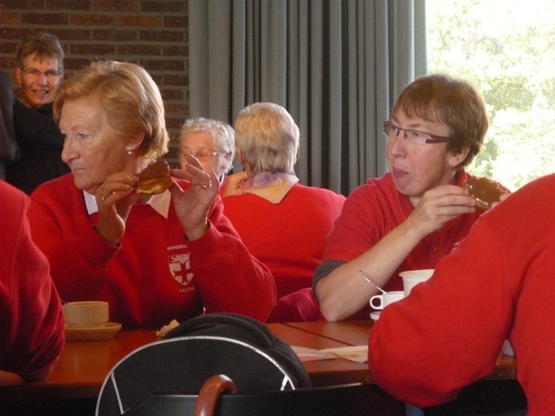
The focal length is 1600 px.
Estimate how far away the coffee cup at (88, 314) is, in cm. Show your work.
Edges: (63, 314), (109, 313)
Real span ~ 8.1 cm
Span in the image = sqrt((109 - 63)**2 + (314 - 313)**2) = 46 px
Depth = focal length * real span / span in the image = 1600 * 8.1 / 46 = 281.7 cm
